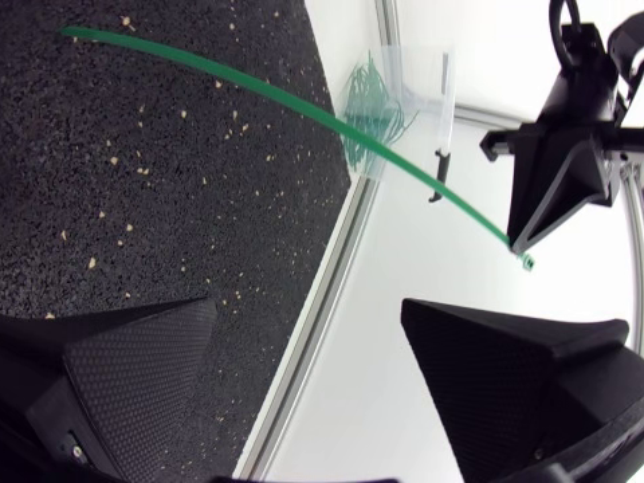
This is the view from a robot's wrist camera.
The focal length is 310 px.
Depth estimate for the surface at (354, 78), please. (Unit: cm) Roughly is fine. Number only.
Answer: 45
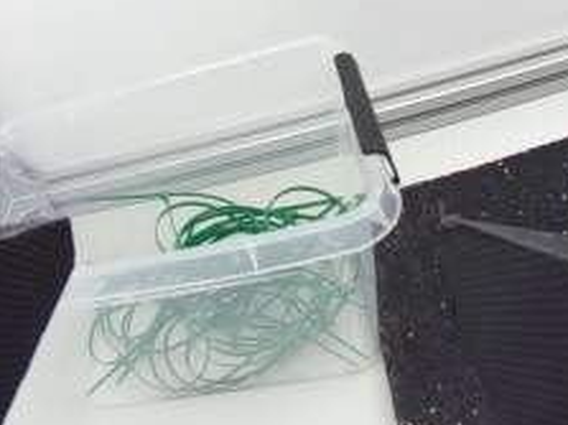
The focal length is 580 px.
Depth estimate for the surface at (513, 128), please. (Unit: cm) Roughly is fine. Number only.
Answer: 53
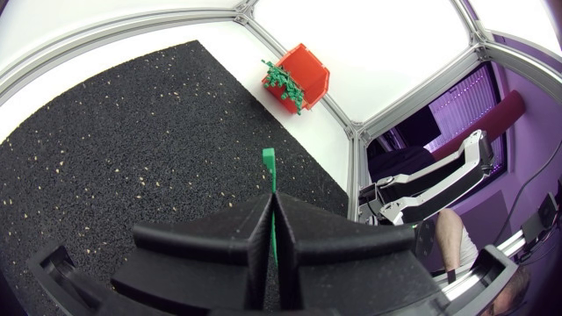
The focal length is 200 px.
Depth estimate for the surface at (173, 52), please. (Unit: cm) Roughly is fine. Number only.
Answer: 35
